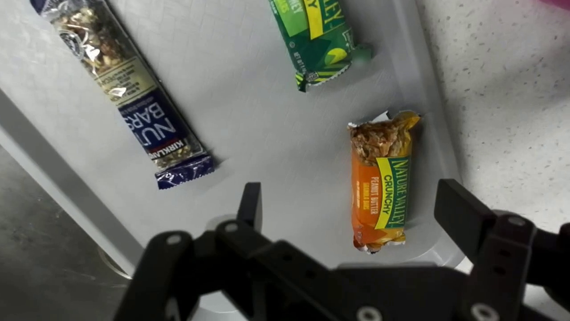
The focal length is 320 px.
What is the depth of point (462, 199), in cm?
13.4
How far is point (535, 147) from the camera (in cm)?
25.2
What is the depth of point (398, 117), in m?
0.22
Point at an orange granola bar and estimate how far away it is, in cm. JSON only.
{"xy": [381, 192], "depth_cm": 24.3}
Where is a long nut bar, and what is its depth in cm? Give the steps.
Position in the image: (129, 84)
Endpoints: (107, 95), (150, 65)
Size in pixels = √((150 − 107)² + (95 − 65)²) = 52 px
Actual size ≈ 3.5 cm
Depth = focal length × actual size / size in pixels = 320 × 3.5 / 52 = 21.5 cm
